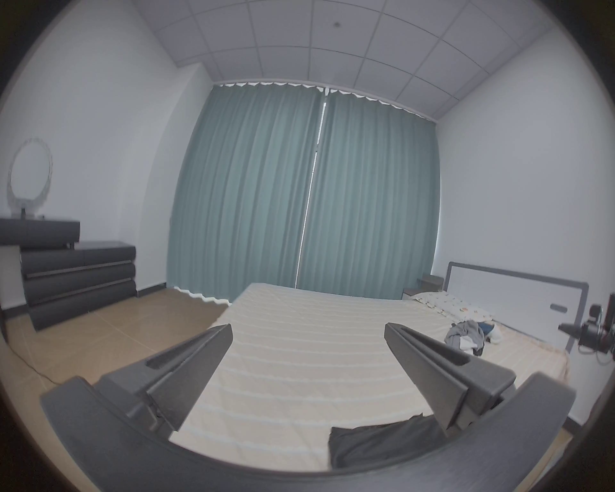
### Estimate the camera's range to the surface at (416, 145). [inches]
Approx. 68.6 inches.

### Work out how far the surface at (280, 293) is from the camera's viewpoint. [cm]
Approx. 126.2 centimeters.

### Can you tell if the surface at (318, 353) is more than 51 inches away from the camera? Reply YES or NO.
NO.

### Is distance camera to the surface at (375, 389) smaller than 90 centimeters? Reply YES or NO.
YES.

